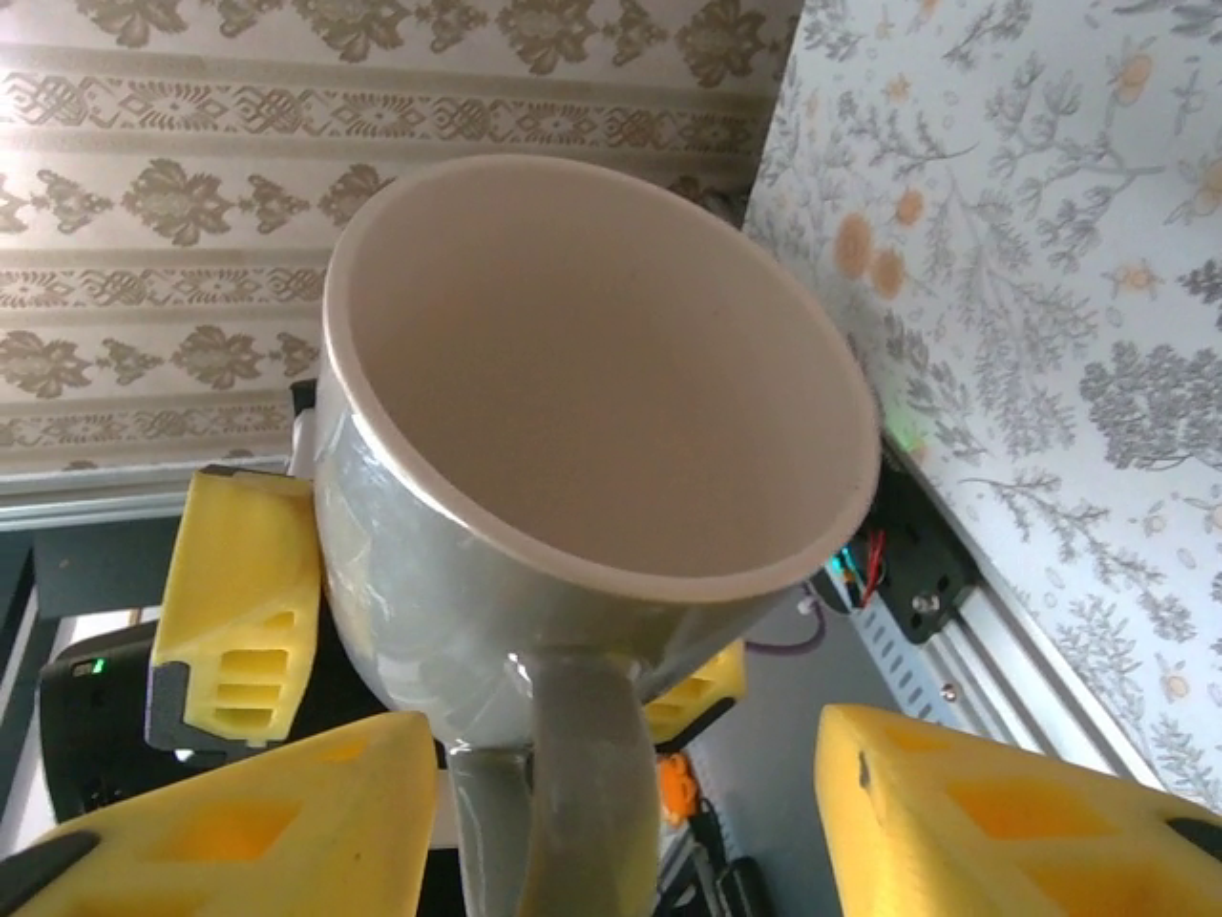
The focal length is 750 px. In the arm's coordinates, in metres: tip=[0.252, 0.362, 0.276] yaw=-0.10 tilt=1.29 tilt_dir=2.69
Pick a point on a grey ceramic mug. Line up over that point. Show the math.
Grey ceramic mug: pixel (596, 428)
Where the gripper would land: right of the picture
Gap right in the picture ≈ -0.050 m
Gap up in the picture ≈ 0.036 m
Picture right, in the arm's axes = (cos(yaw), sin(yaw)) = (cos(-0.10), sin(-0.10)) = (0.995, -0.100)
Picture up, in the arm's axes = (-sin(yaw), cos(yaw)) = (0.100, 0.995)
Move = gap right * picture right + gap up * picture up = -0.050 * (0.995, -0.100) + 0.036 * (0.100, 0.995) = (-0.046, 0.041) m
New position = tip + move = (0.252, 0.362) + (-0.046, 0.041) = (0.206, 0.403) m
Distance to move = sqrt((-0.046)^2 + 0.041^2) = 0.062 m
Lined up before moving (within 0.02 m)? 0.062 >= 0.02, so no
